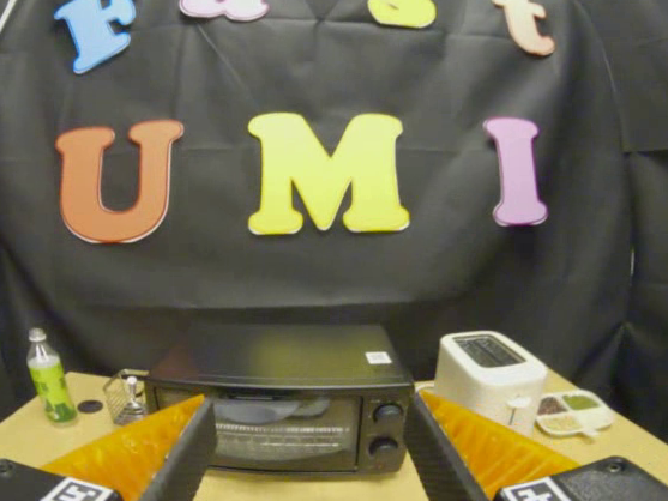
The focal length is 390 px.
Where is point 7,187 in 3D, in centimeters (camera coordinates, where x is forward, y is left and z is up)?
(68.7, 77.6, 18.1)

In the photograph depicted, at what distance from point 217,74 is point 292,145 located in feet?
0.910

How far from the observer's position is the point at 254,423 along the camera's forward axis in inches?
15.23

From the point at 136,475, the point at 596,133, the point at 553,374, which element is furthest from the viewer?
the point at 596,133

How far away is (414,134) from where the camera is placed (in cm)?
88.0

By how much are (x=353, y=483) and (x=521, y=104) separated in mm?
1040

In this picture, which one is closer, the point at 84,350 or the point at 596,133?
the point at 84,350

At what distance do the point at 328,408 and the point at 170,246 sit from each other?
545 mm

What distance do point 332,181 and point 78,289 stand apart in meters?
0.634

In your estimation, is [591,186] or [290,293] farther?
[591,186]

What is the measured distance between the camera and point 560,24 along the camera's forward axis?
895 millimetres

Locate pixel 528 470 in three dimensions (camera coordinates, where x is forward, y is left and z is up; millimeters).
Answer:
(80, -53, -67)

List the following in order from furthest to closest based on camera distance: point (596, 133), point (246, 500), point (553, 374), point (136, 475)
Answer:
point (596, 133), point (553, 374), point (246, 500), point (136, 475)

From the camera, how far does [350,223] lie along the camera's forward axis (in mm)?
844

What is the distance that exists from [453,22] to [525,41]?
23.2 cm

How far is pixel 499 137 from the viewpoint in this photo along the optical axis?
877 mm

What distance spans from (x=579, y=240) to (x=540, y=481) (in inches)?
41.57

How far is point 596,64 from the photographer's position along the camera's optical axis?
35.54 inches

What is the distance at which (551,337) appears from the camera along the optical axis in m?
0.926

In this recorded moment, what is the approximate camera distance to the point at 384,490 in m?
0.427

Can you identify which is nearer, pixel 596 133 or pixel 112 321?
pixel 112 321

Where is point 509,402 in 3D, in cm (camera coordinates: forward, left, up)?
(45.9, -24.1, -23.4)

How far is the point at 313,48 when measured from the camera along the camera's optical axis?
2.772 feet
